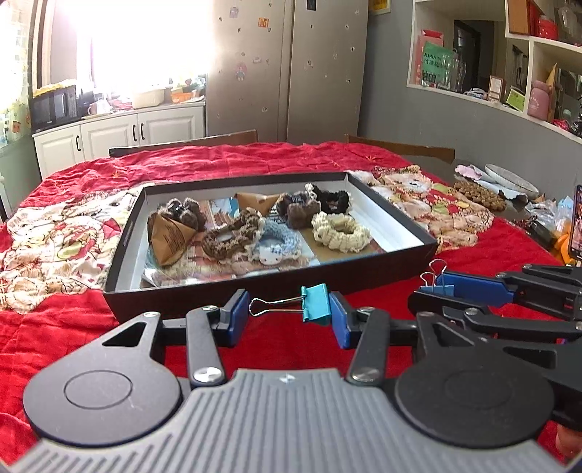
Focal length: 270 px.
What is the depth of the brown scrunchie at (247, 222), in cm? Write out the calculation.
Actual size ≈ 6.5 cm
Edge pixels: (205, 252), (259, 219)
Apparent size = √((259 − 205)² + (252 − 219)²) = 63 px
Depth = focal length × actual size / apparent size = 270 × 6.5 / 63 = 27.9 cm
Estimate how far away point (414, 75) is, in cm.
112.8
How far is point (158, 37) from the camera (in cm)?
154.8
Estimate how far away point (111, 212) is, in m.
0.35
